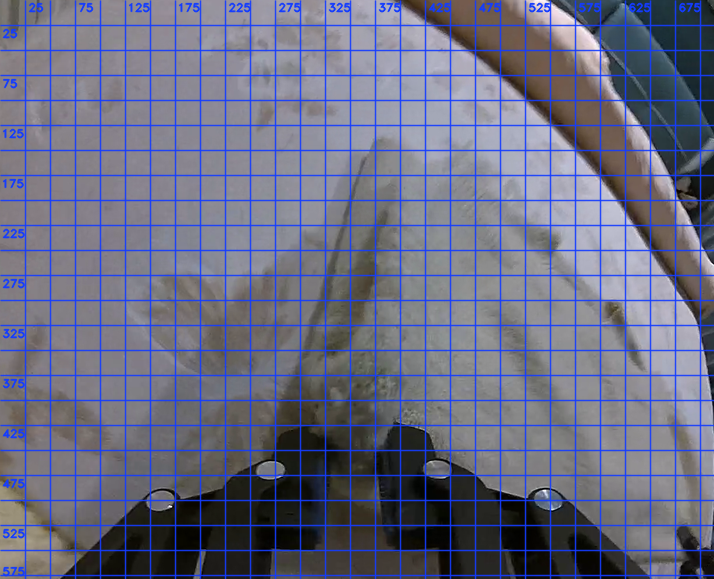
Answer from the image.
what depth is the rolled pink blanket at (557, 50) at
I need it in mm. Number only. 577
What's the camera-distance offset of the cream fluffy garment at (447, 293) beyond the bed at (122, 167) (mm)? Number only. 73
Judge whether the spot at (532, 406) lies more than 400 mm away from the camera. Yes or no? no
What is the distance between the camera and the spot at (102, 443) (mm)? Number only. 101
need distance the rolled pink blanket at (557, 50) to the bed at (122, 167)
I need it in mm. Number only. 853
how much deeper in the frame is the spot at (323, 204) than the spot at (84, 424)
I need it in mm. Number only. 101
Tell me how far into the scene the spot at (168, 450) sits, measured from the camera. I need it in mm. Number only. 113
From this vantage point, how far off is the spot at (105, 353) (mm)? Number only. 114
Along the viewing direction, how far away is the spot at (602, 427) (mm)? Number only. 253
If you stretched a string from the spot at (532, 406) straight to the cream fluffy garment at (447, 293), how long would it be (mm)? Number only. 101
